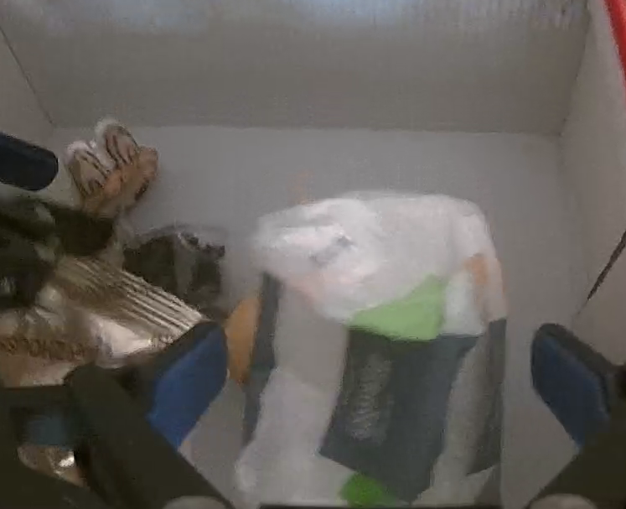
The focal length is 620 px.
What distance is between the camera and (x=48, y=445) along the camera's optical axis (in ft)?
0.262

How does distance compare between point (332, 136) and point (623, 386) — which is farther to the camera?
point (332, 136)

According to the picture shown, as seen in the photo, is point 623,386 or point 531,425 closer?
point 623,386

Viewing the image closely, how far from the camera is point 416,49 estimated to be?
254 mm

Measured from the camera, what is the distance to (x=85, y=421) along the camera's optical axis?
0.078 metres

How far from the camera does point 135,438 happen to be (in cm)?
7.4

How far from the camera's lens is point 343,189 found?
0.288 meters

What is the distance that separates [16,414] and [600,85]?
210 mm

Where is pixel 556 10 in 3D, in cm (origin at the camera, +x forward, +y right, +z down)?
(22.1, 9.6, -9.6)

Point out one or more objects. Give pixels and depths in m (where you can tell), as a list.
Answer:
- box (295, 33): 0.256 m
- bag (374, 335)

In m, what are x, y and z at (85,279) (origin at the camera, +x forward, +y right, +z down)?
(0.231, -0.089, 0.011)

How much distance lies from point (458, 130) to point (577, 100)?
0.064m

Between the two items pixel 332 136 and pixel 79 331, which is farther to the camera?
pixel 332 136

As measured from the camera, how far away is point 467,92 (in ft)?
0.889

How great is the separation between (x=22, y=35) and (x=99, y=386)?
252 mm

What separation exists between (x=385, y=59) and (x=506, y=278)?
10.9 centimetres

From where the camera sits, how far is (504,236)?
264 mm

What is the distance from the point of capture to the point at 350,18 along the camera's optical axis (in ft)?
0.806
